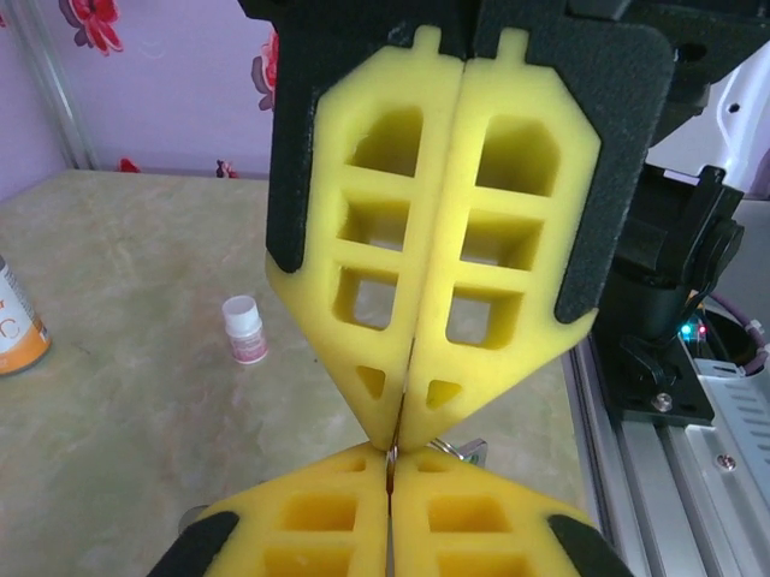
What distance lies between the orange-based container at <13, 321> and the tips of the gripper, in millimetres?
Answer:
I'd put it at 390 millimetres.
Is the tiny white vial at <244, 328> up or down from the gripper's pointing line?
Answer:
It's down in the gripper's frame.
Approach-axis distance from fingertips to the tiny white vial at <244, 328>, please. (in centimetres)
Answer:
Something like 23.2 centimetres.
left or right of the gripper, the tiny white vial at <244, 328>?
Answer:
Should be left.
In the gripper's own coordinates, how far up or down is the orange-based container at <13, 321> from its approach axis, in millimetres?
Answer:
It's 125 millimetres down.
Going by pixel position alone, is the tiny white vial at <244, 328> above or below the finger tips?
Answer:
The tiny white vial at <244, 328> appears above the finger tips in the picture.
